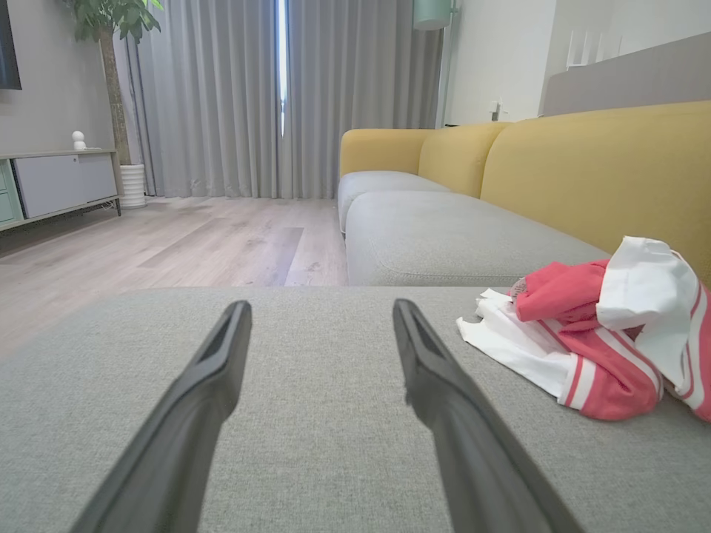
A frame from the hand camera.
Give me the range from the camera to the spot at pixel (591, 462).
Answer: 233 mm.
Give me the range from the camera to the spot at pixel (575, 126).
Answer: 1140 mm.
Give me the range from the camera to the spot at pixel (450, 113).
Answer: 3218 mm.
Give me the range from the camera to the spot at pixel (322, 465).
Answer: 218 mm.
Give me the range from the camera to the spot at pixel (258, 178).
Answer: 3736 mm.
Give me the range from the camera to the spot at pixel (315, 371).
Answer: 301 mm.
